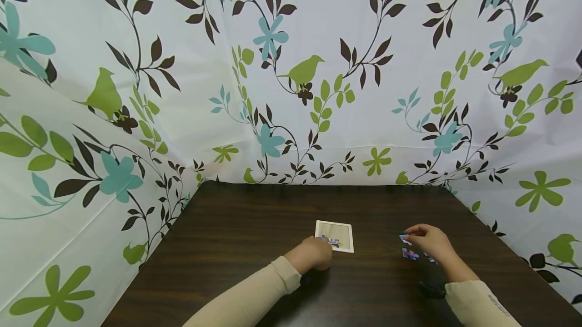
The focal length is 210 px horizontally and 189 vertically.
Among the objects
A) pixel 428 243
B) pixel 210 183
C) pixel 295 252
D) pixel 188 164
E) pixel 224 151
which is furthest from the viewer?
pixel 210 183

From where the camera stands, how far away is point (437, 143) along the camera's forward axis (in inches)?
26.20

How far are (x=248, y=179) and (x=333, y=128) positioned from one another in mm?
382

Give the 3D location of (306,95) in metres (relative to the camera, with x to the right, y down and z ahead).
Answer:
(0.034, -0.202, 0.555)

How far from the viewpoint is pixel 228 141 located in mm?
682

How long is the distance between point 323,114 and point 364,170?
29.8 centimetres

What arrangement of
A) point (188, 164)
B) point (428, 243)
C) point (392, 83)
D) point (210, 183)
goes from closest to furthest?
point (428, 243) < point (392, 83) < point (188, 164) < point (210, 183)

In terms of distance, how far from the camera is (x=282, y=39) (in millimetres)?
474

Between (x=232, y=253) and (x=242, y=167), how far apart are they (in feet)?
1.101

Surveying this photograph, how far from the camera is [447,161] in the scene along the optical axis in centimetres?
71.6

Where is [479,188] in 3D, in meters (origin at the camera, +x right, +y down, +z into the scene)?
(0.638, 0.096, 0.715)

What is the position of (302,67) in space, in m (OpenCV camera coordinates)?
(0.022, -0.263, 0.514)

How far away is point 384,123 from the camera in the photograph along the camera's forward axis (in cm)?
62.4

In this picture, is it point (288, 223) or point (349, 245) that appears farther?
point (288, 223)

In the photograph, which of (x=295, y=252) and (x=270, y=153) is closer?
(x=295, y=252)

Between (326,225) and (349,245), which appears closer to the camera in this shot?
(349,245)

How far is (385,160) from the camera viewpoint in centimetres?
72.4

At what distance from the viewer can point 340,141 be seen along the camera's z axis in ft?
2.129

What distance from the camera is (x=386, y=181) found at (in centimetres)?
80.8

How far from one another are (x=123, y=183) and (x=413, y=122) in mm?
755

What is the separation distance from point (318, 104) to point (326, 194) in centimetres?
41.3

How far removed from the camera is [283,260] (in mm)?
413

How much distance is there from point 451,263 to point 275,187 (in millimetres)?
614
